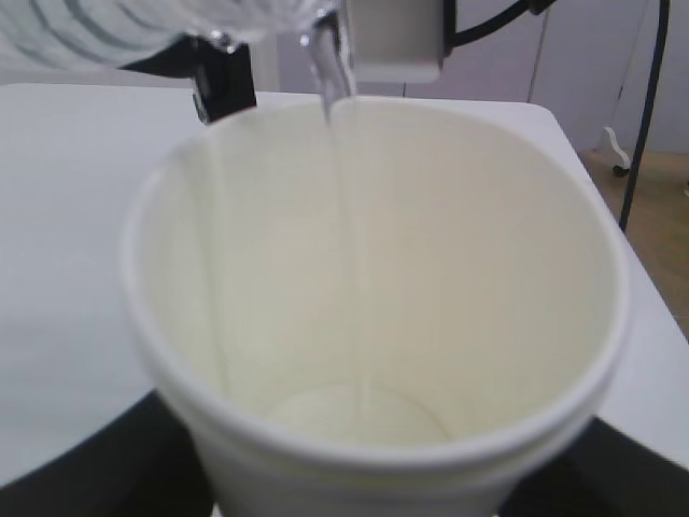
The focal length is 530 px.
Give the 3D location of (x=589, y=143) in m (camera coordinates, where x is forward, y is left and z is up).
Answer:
(2.017, -0.926, 0.367)

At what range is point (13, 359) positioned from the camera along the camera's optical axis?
0.967 feet

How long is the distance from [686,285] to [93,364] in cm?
156.3

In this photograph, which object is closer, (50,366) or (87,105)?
(50,366)

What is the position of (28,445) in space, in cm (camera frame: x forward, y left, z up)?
(25.1, 14.9, -9.6)

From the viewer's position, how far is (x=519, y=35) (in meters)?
1.758

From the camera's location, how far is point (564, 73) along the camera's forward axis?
1855 mm

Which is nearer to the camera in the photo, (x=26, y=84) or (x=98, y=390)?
(x=98, y=390)

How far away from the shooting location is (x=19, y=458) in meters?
0.246

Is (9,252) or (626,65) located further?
(626,65)

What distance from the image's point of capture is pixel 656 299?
0.354 metres

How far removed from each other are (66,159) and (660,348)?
502mm

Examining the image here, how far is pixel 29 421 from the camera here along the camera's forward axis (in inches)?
10.30

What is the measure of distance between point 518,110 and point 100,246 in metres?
0.457

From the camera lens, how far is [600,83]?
74.35 inches

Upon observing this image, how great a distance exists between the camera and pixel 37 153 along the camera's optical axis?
0.511 meters

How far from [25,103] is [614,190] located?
1.826m

